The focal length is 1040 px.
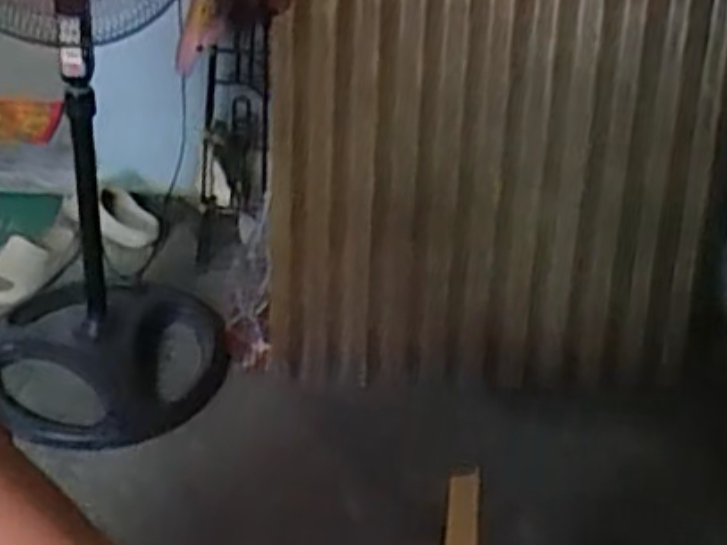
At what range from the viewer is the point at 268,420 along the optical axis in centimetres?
196.7

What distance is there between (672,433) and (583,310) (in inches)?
11.00

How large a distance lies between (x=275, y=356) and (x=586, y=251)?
2.029 ft

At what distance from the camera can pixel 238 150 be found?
2202mm

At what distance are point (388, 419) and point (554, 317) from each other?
363 millimetres

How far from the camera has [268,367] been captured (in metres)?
2.009

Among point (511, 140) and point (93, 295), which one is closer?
point (511, 140)

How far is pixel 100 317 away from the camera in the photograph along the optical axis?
6.720 feet

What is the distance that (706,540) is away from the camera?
1960 millimetres

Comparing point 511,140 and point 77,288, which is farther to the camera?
point 77,288

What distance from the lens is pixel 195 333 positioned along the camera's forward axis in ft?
6.754

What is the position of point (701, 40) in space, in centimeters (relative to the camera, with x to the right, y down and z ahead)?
(62.1, -43.0, 194.6)

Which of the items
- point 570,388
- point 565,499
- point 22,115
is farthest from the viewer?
point 22,115

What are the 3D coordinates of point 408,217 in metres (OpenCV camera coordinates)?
(0.080, -0.102, 1.906)

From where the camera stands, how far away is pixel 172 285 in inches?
83.57

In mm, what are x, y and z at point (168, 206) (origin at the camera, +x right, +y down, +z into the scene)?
(-449, -153, 2374)

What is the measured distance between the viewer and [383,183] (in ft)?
6.251

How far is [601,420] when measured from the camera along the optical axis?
1959 millimetres

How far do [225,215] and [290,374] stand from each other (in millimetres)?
469

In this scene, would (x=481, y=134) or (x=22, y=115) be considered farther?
(x=22, y=115)

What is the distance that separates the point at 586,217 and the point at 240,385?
72.3cm

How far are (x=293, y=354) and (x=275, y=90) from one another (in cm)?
52.1

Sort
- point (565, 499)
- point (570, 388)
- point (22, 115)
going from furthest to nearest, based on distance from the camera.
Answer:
1. point (22, 115)
2. point (570, 388)
3. point (565, 499)
